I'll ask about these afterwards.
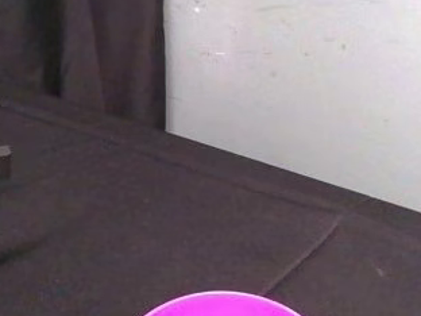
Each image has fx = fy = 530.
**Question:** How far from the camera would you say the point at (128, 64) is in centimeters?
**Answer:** 83.3 centimetres

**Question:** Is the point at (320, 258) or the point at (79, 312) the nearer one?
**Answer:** The point at (79, 312)

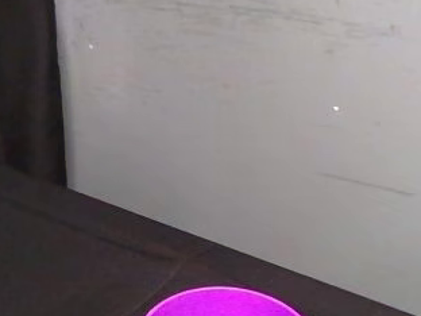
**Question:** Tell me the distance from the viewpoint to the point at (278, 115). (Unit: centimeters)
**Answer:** 70.1 centimetres

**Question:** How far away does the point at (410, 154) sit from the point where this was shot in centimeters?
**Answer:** 62.6 centimetres

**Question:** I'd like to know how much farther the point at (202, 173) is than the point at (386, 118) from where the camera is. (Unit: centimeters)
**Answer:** 17.0 centimetres

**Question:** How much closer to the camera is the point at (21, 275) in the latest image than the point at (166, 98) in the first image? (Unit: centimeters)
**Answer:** 54.4 centimetres

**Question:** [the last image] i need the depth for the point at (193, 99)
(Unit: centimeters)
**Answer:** 76.6 centimetres

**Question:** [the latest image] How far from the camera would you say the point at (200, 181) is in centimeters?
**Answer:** 80.6 centimetres

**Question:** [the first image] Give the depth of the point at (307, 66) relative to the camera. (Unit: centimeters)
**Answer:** 74.8 centimetres

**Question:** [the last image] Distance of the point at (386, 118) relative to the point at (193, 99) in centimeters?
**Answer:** 27.0 centimetres

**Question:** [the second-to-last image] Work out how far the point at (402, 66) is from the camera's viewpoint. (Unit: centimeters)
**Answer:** 66.8 centimetres

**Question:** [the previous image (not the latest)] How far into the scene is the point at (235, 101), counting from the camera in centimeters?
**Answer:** 84.5 centimetres

